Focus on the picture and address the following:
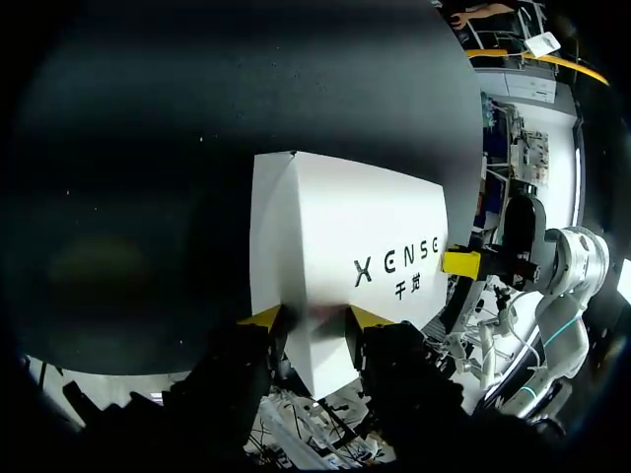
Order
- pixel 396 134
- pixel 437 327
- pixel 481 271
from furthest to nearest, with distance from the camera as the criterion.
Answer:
pixel 437 327 > pixel 396 134 > pixel 481 271

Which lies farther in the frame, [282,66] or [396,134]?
[396,134]

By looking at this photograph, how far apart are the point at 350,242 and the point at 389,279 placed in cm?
4.6

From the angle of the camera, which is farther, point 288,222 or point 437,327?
point 437,327

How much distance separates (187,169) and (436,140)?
1.061ft

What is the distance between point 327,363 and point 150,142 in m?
0.161

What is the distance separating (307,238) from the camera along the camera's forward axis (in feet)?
0.293

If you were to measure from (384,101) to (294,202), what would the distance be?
171 mm

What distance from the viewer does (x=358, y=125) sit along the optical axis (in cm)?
16.7

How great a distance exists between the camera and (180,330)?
0.120 m

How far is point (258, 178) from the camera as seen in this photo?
0.359ft

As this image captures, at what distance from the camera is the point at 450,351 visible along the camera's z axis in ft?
4.425

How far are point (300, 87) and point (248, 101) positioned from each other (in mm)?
42

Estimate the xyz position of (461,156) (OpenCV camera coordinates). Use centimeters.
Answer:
(31.6, -16.5, 35.3)

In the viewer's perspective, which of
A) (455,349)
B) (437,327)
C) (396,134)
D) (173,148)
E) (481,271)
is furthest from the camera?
(437,327)

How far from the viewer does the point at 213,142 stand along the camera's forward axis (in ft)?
0.350

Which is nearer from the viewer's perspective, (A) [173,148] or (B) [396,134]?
(A) [173,148]

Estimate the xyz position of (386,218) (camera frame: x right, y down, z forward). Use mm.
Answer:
(43, -8, 122)

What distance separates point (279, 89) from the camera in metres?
0.119

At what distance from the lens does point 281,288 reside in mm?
103

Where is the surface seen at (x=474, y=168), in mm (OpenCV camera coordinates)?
(445, -177, 445)

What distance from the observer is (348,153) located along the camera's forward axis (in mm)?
169

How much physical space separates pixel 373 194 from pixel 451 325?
1470 mm
